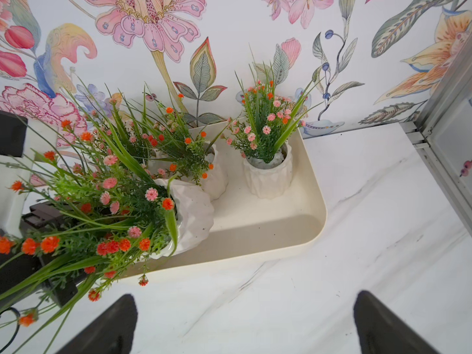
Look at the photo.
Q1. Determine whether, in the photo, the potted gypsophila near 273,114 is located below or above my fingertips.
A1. above

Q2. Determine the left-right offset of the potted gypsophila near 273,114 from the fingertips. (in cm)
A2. 4.2 cm to the right

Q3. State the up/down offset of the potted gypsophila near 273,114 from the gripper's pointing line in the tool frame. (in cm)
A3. 3.6 cm up

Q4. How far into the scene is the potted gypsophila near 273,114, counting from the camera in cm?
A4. 30.7 cm

